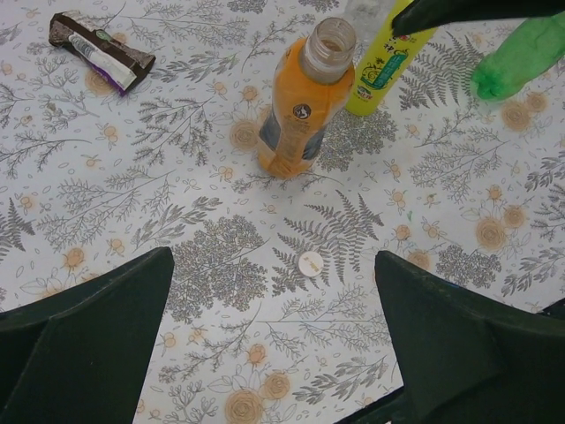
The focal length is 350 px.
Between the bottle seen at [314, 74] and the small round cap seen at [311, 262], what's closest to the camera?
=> The bottle, I think.
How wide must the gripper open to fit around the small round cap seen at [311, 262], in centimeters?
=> 2.9 cm, roughly.
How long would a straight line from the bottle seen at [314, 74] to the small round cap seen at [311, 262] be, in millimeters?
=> That's roughly 217 mm.
